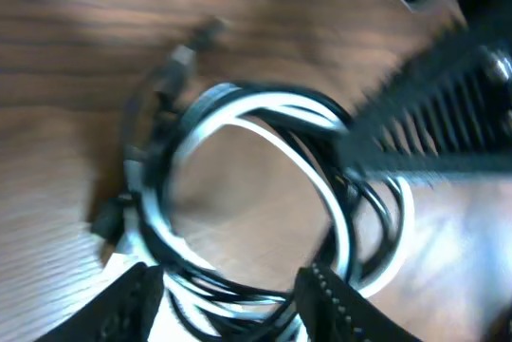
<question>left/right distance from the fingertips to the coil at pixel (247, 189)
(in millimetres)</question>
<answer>12 millimetres to the right</answer>
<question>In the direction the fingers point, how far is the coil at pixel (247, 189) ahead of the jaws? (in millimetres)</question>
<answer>Approx. 112 millimetres</answer>
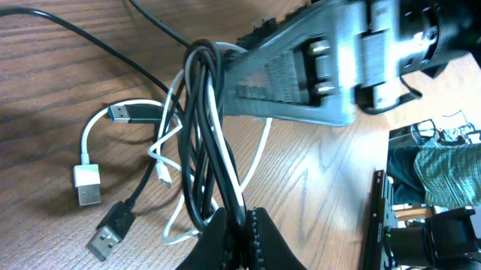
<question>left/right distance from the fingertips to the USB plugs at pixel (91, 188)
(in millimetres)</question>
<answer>100 millimetres to the left</answer>
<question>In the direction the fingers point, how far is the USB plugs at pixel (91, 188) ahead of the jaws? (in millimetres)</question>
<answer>Approx. 59 millimetres</answer>
